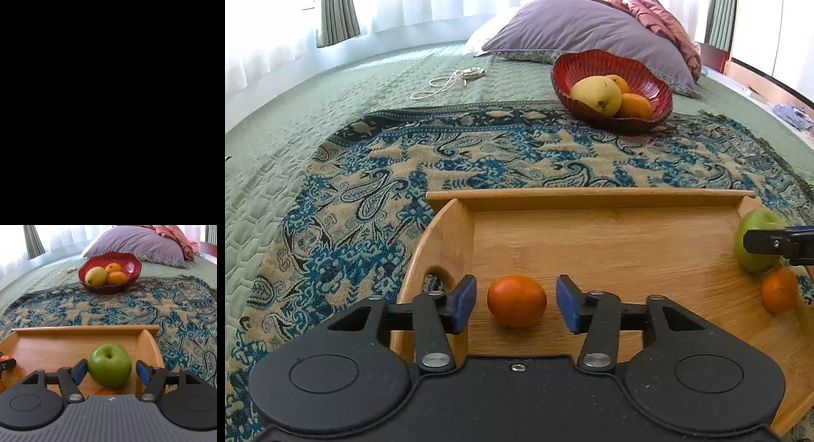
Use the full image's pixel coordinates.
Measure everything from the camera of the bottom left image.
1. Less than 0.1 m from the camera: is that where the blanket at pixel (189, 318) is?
nope
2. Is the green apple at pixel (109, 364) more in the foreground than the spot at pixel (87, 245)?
yep
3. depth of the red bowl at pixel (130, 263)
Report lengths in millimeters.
379 mm
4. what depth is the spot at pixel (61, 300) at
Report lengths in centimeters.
37.0 cm
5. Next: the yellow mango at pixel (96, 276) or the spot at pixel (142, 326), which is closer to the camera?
the spot at pixel (142, 326)
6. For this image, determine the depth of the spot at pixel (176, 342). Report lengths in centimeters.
20.2 cm
